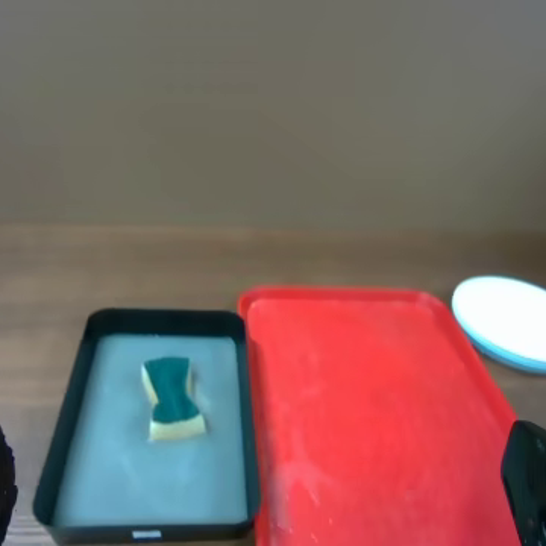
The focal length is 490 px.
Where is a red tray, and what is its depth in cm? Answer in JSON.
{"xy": [384, 414], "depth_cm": 54.5}
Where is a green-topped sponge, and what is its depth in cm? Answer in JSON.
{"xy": [175, 417], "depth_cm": 48.3}
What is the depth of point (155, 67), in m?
0.69
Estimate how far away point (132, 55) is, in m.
0.68
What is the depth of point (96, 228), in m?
0.81
